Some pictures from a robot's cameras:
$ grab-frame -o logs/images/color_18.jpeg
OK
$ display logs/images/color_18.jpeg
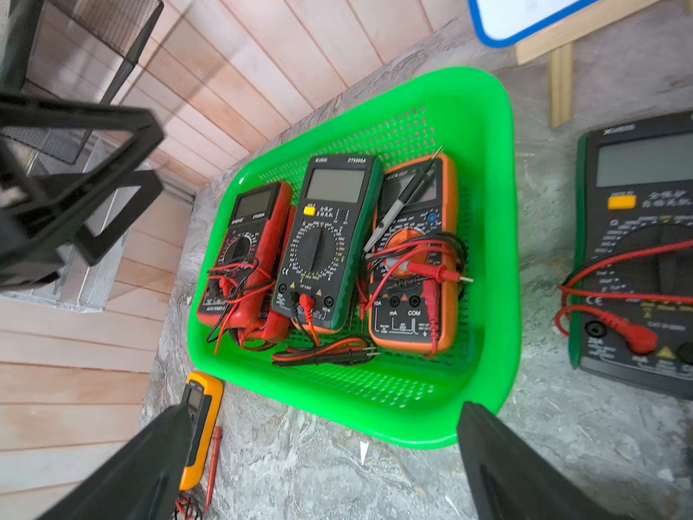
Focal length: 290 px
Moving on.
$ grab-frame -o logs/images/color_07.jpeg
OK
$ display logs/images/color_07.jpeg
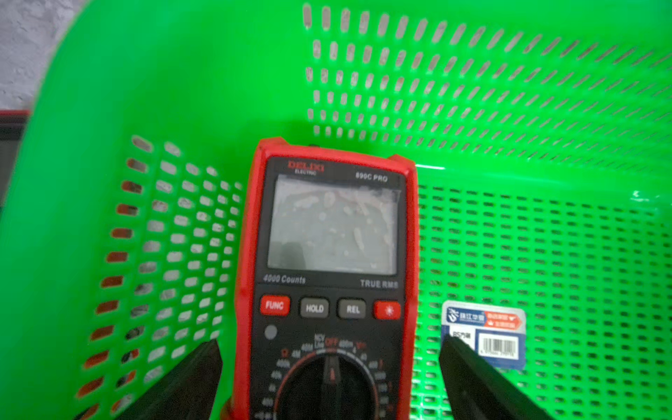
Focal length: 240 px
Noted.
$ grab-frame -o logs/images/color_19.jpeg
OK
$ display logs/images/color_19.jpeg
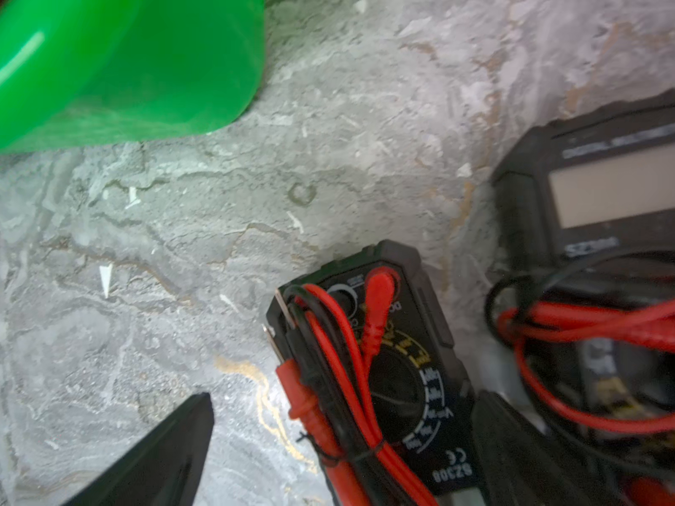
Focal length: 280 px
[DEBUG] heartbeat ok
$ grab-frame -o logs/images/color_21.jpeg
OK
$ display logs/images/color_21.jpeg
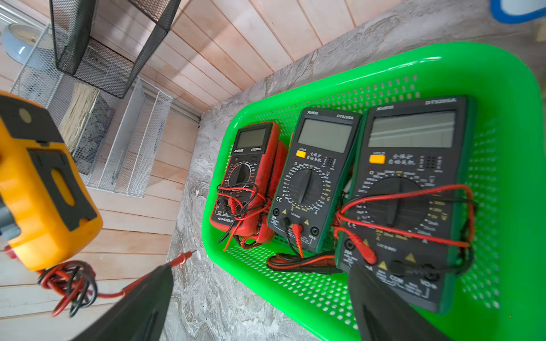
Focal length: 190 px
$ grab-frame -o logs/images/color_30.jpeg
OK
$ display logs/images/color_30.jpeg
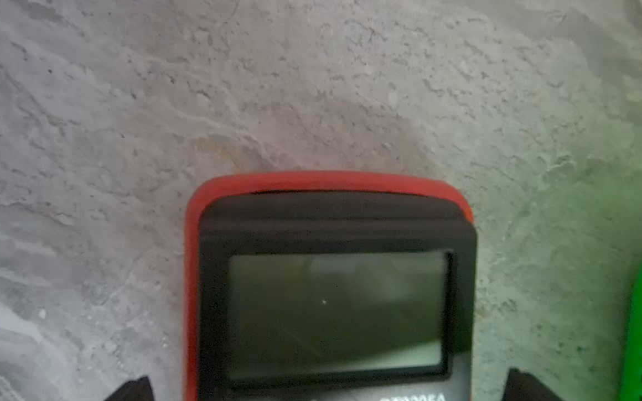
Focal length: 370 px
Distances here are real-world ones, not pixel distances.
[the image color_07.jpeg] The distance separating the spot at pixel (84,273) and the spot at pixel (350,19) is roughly 114 mm.
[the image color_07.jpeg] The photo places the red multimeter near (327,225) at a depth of 101 mm.
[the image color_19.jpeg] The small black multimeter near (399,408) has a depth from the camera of 98 mm.
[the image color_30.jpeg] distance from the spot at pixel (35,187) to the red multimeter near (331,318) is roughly 105 mm
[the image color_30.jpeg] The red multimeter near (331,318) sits 104 mm from the camera.
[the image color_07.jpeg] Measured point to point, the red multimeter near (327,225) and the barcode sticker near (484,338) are 127 mm apart.
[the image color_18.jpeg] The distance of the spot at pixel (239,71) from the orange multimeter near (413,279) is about 478 mm.
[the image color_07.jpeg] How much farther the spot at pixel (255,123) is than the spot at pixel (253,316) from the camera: 26 mm.
